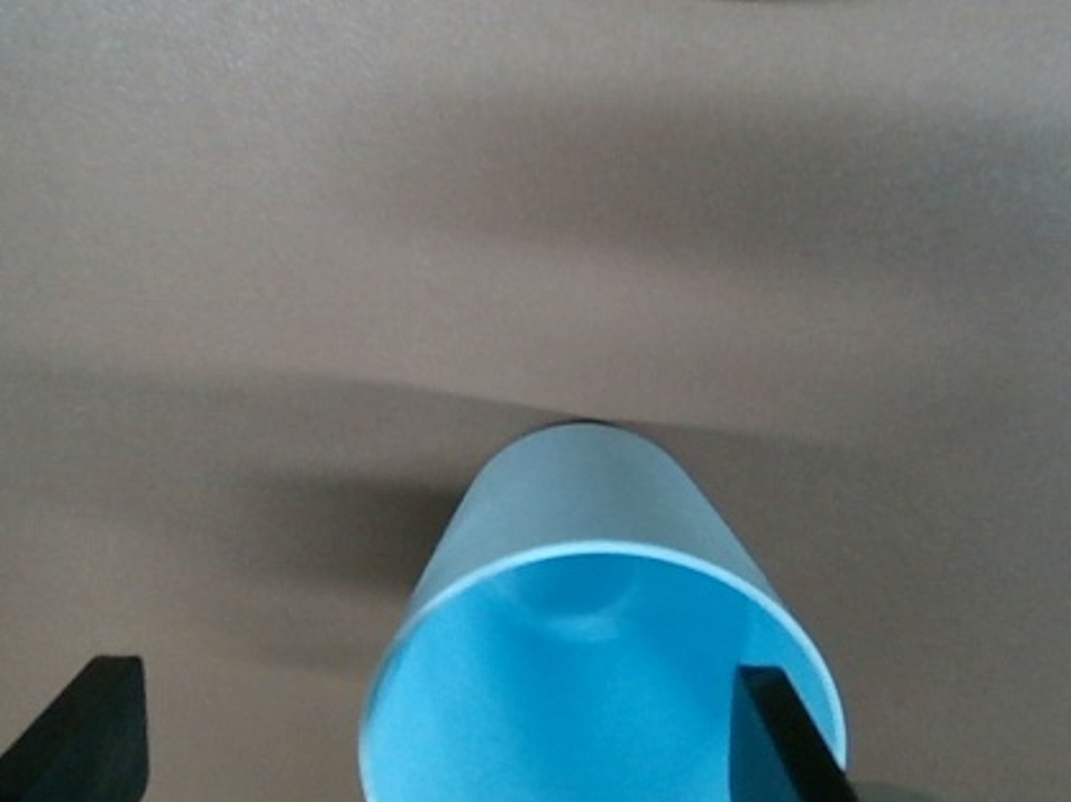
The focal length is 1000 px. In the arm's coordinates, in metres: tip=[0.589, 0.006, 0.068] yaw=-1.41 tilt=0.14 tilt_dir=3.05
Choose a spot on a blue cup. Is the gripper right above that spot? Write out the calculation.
Blue cup: at (541, 741)
Where the gripper would land: (470, 533)
Error right in the image ≈ 0.016 m
Error up in the image ≈ -0.034 m
Image right, in the arm's axes = (cos(yaw), sin(yaw)) = (cos(-1.41), sin(-1.41)) = (0.160, -0.987)
Image up, in the arm's axes = (-sin(yaw), cos(yaw)) = (0.987, 0.160)
Move = error right · image right + error up · image up = 0.016 · (0.160, -0.987) + (-0.034) · (0.987, 0.160) = (-0.031, -0.021) m
Target = tip + move = (0.589, 0.006) + (-0.031, -0.021) = (0.558, -0.015) m
Length of the move = √((-0.031)² + (-0.021)²) = 0.037 m
Lined up (within 0.02 m)? 0.037 ≥ 0.02, so no
